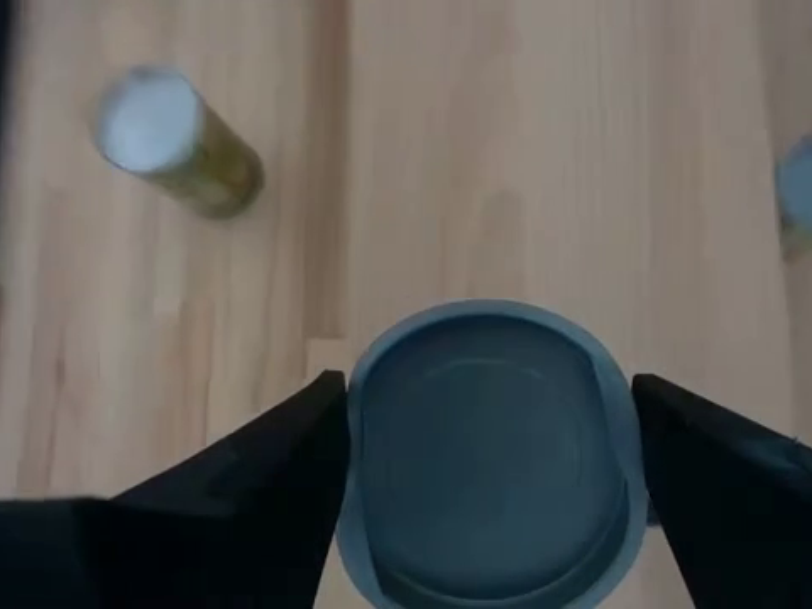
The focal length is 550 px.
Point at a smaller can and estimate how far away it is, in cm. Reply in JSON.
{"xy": [163, 136], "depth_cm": 32.4}
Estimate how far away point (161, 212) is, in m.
0.417
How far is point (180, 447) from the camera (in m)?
0.391
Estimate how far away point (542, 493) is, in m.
0.108
